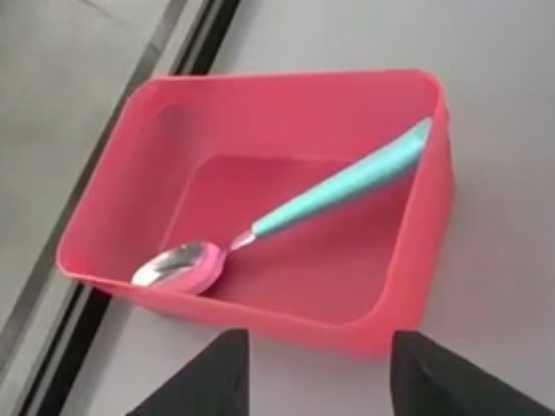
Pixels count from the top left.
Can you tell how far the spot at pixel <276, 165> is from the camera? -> Maybe 15.5 in.
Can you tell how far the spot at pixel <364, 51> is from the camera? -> Maybe 16.3 in.
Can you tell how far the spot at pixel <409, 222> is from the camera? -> Maybe 10.4 in.
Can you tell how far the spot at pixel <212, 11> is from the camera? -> Maybe 18.9 in.
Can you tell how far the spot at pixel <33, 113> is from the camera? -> Maybe 86.5 in.
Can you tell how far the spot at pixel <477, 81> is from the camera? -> Maybe 14.4 in.
